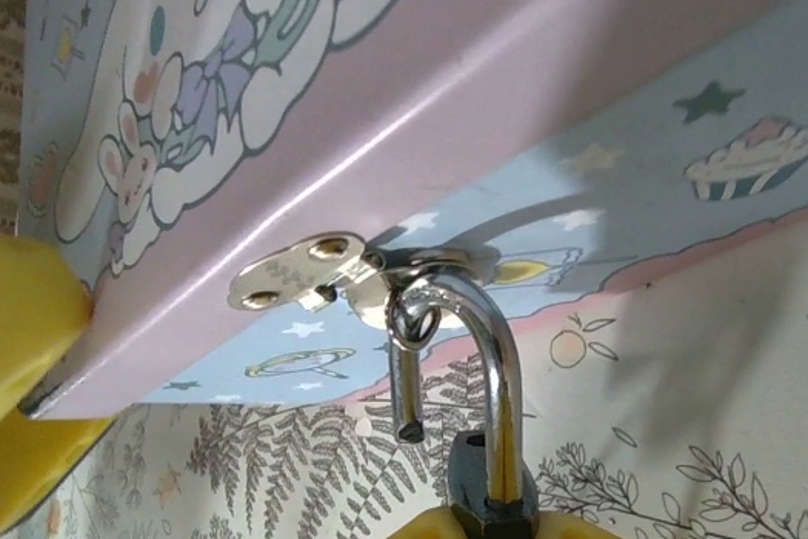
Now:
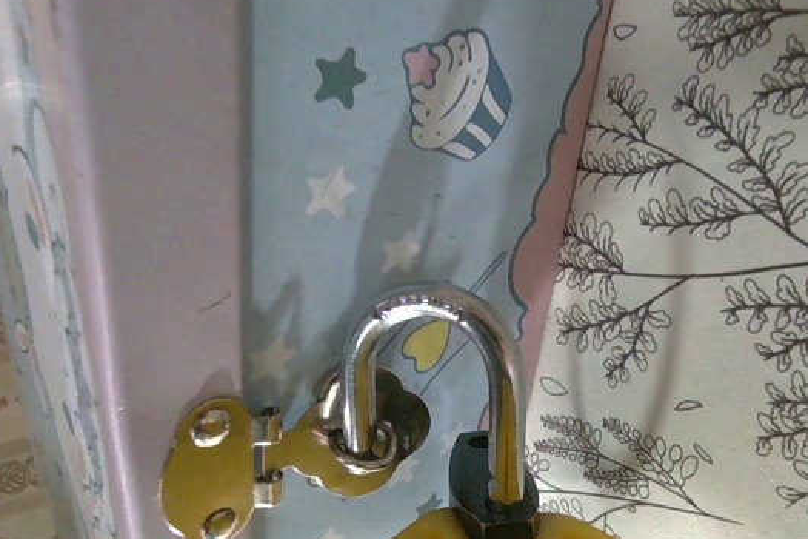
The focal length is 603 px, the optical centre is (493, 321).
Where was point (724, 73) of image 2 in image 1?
out of view
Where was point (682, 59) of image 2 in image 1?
out of view
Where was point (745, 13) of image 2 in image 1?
out of view
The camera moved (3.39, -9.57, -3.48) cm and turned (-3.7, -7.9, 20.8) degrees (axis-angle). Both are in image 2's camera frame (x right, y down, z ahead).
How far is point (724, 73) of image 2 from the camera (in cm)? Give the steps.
In image 1: out of view, so can't triangulate
Estimated depth ≈ 8.4 cm
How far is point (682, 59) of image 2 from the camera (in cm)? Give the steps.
In image 1: out of view, so can't triangulate
Estimated depth ≈ 8.8 cm
